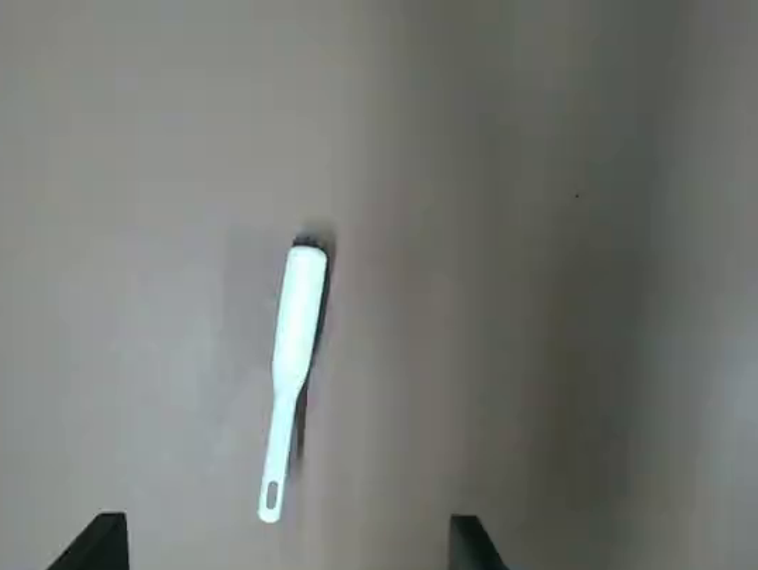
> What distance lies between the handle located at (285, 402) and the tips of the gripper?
That's about 40.7 cm.
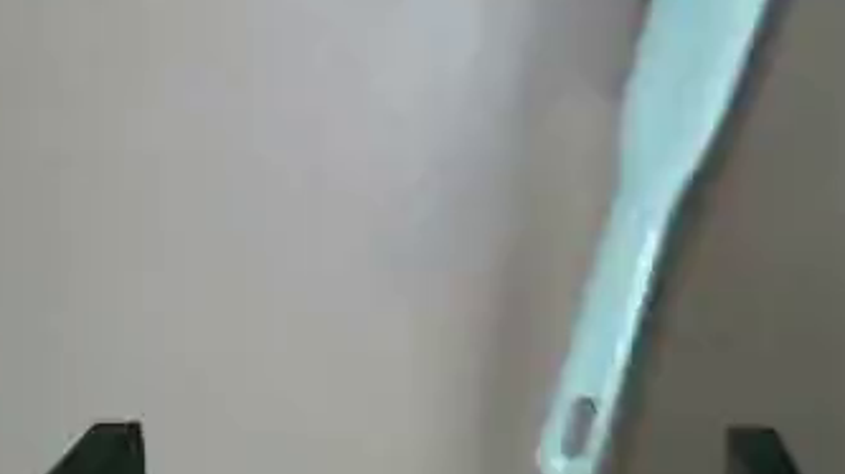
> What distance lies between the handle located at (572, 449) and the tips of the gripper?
That's about 26.1 cm.
